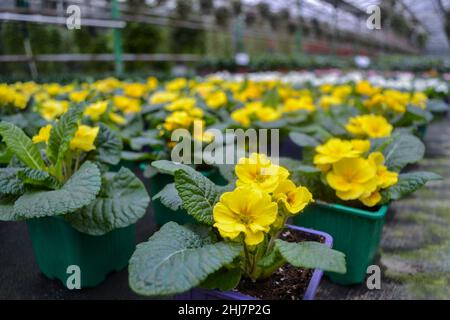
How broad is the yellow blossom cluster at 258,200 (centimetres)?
6.4 cm
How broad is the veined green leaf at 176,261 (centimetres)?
4.7 cm
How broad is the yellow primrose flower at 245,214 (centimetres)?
4.6 cm
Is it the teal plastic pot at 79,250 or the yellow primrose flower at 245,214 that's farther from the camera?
The teal plastic pot.
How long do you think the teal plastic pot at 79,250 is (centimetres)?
9.7 cm end to end.
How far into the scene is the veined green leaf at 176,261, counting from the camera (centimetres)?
It's about 37.9 cm away.
